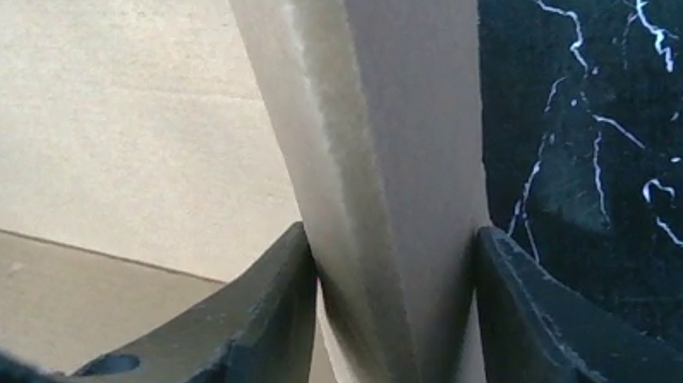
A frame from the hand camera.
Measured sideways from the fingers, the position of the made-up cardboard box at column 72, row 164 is 11 cm to the left.
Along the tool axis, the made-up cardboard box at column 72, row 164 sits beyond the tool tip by 6 cm.
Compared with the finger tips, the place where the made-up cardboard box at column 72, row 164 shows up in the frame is higher.
